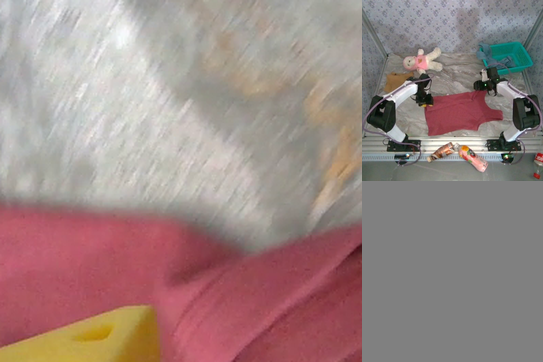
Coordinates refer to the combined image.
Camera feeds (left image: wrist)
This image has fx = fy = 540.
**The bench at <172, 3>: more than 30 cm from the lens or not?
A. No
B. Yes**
A. No

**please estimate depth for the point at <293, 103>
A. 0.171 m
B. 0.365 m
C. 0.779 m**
A. 0.171 m

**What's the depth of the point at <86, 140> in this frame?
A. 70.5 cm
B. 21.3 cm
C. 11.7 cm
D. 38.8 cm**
B. 21.3 cm

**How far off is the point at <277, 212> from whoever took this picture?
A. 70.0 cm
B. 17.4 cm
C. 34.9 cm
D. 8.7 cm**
B. 17.4 cm

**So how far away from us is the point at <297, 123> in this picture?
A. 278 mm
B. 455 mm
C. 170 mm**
C. 170 mm

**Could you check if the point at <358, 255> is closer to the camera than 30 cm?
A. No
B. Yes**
B. Yes

